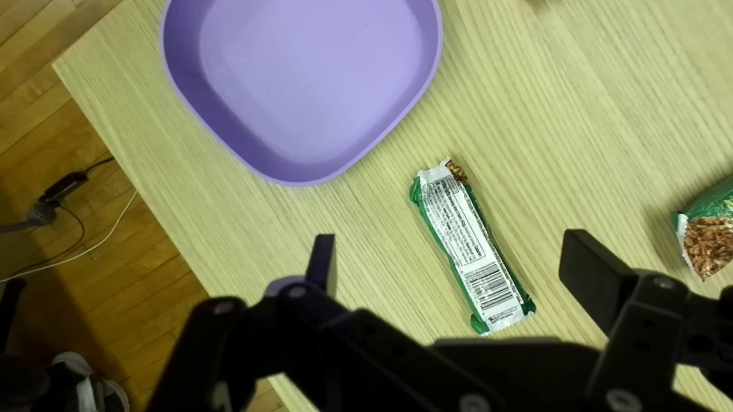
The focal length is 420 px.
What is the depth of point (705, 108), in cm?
28.9
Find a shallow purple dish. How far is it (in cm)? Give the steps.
Location: (314, 74)
Edge pixels: (178, 93), (423, 93)
Size in pixels = 423 - 178 = 245 px
Actual size ≈ 18.1 cm
Distance = focal length * actual size / size in pixels = 420 * 18.1 / 245 = 31.0 cm
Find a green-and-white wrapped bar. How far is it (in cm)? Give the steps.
Location: (470, 246)
Edge pixels: (430, 168), (508, 326)
Size in pixels = sqrt((508 - 430)^2 + (326 - 168)^2) = 176 px
Actual size ≈ 13.2 cm
Distance = focal length * actual size / size in pixels = 420 * 13.2 / 176 = 31.5 cm
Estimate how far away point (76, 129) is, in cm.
116.2
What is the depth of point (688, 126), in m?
0.29
